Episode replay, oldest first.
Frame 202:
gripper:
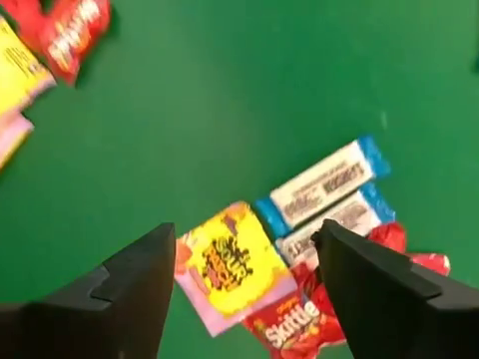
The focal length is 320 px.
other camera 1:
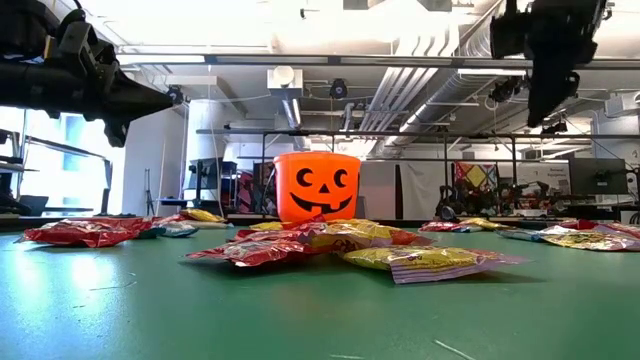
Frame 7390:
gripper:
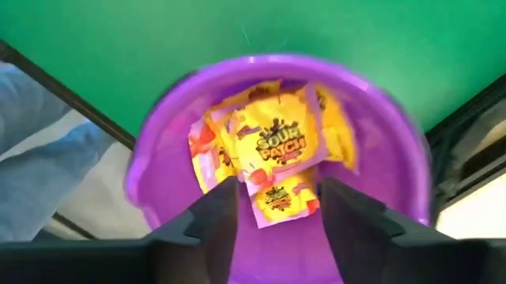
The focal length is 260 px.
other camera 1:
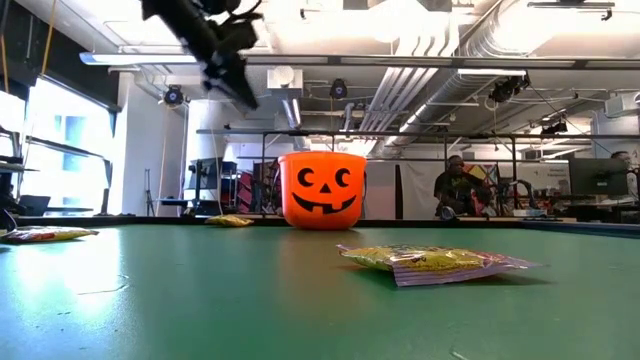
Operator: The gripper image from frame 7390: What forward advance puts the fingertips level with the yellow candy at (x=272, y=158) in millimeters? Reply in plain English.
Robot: 93mm.
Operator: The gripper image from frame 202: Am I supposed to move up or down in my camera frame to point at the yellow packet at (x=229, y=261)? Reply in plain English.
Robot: The gripper should go down.
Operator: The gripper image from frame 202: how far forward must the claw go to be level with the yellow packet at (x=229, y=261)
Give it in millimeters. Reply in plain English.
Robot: 114mm or so.
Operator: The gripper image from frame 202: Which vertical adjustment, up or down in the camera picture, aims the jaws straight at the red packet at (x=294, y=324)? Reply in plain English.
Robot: Shift down.
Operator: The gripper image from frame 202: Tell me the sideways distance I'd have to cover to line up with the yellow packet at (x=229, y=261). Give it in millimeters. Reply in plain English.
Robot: 4mm to the left or so.
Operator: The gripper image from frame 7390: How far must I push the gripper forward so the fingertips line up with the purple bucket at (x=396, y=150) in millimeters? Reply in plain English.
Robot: That'd be 29mm.
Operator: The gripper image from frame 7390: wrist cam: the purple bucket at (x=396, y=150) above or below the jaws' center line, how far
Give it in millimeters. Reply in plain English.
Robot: Approximately 4mm up.
